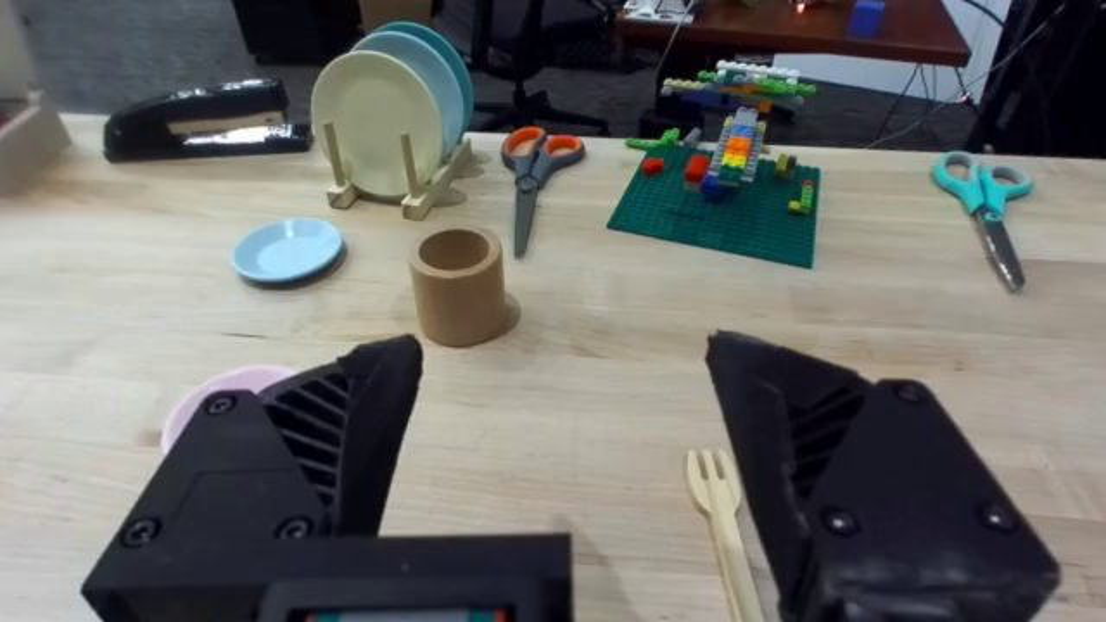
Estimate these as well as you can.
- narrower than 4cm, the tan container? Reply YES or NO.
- NO
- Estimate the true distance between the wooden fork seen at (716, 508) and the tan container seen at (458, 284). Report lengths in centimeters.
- 18.9cm
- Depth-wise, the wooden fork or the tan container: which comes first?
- the wooden fork
